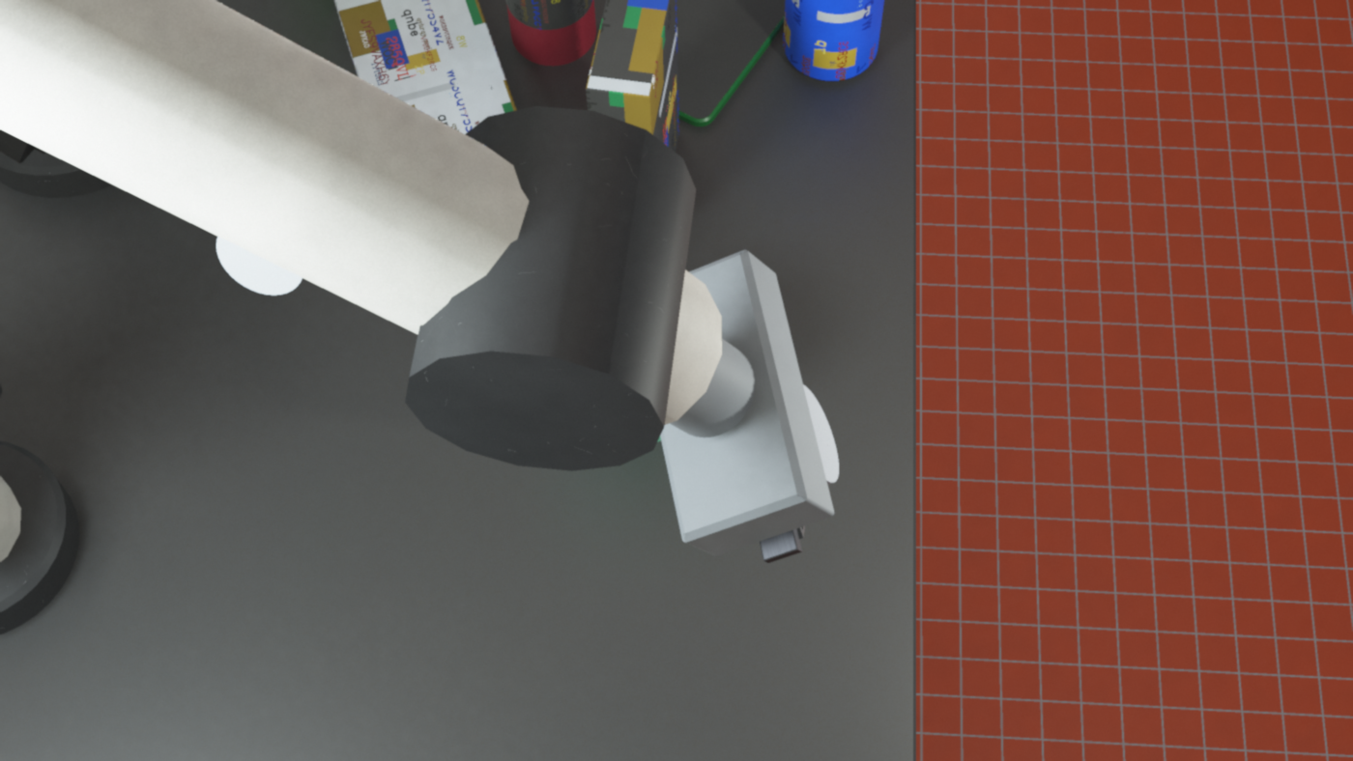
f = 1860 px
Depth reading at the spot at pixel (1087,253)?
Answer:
Approximately 88.8 inches.
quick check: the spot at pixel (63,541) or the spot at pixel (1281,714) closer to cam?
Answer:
The spot at pixel (63,541).
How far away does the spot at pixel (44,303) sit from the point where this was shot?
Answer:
Approximately 47.7 inches.
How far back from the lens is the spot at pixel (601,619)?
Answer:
Approximately 43.6 inches.
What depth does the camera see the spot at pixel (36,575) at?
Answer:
Approximately 42.9 inches.
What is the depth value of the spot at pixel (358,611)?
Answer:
Approximately 43.8 inches.
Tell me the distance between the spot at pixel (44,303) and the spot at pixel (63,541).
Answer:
Approximately 7.4 inches.
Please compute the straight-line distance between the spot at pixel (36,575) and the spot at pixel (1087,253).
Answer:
Approximately 58.3 inches.
